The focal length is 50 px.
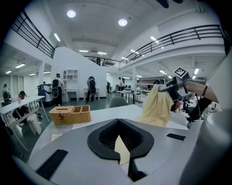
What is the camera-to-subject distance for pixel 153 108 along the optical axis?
280mm

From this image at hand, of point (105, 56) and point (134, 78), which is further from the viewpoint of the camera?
point (105, 56)

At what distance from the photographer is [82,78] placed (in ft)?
10.090

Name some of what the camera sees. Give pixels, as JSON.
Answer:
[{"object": "yellow fabric", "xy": [122, 152]}]

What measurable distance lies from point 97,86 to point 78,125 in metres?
3.593

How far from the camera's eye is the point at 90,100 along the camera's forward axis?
3.212 metres

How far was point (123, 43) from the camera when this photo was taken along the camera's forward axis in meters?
4.656

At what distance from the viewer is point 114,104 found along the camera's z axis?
901 mm

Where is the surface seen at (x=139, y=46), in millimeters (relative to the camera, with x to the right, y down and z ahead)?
(2398, -5092, 4768)

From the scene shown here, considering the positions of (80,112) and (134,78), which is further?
(134,78)

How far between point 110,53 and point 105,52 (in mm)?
794

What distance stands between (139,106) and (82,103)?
9.411ft

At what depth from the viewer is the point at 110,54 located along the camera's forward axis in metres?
7.719

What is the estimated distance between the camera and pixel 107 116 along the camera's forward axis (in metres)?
0.462

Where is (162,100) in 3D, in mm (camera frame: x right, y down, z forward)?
(253, 52, 256)

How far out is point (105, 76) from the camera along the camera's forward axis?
3.883 m

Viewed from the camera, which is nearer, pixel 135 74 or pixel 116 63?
pixel 135 74

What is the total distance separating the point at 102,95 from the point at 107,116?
354.9 cm
